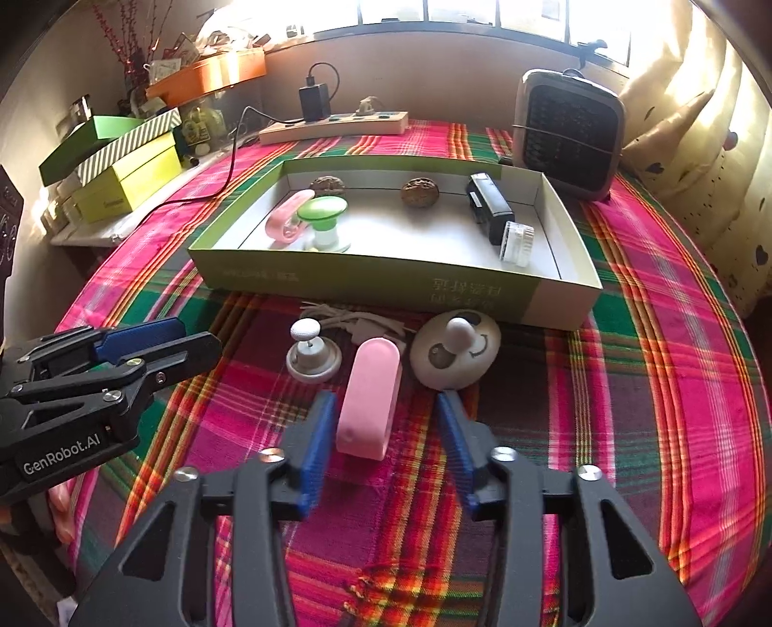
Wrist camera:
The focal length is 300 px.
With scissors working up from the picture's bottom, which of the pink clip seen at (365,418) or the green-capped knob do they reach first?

the pink clip

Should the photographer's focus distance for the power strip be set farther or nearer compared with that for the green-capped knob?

farther

